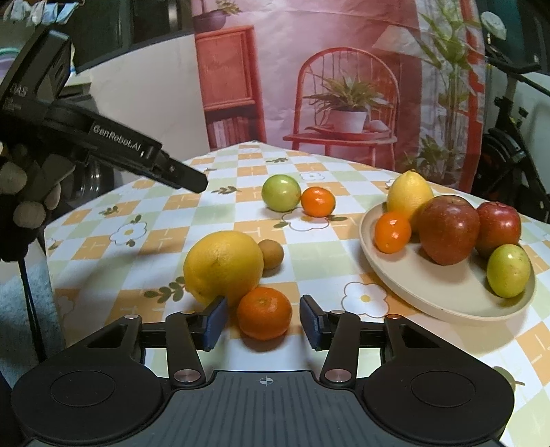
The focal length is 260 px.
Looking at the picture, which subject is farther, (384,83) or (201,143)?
(201,143)

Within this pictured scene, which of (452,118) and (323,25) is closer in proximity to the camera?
(323,25)

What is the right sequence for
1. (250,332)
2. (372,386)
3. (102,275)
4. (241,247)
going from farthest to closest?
(102,275) → (241,247) → (250,332) → (372,386)

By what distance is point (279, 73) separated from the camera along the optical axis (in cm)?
74.3

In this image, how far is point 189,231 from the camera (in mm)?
294

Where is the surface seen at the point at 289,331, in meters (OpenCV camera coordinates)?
(0.018, 0.062, 0.167)

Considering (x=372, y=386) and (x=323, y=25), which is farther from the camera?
(x=323, y=25)

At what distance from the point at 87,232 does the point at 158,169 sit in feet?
0.80

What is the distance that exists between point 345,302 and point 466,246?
0.384 feet

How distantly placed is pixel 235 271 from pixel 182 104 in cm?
117.1

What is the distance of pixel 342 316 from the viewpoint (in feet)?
0.31

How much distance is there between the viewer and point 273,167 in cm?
47.0

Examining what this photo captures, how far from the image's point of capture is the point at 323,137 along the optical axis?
2.867 feet

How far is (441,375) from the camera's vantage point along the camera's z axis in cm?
4.6

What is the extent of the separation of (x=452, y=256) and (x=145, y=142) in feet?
0.82

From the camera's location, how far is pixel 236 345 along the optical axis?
16.2cm

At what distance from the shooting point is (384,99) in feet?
2.56

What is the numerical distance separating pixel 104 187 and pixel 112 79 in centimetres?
57.1

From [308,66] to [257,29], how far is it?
224mm

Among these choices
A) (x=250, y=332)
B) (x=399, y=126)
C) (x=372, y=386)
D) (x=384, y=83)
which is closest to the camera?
(x=372, y=386)

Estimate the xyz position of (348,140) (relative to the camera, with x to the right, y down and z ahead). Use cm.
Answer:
(31.6, -37.4, 87.7)

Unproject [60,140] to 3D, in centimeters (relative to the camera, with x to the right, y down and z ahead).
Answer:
(-13.8, -6.8, 12.3)

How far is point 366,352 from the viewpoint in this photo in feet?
0.44
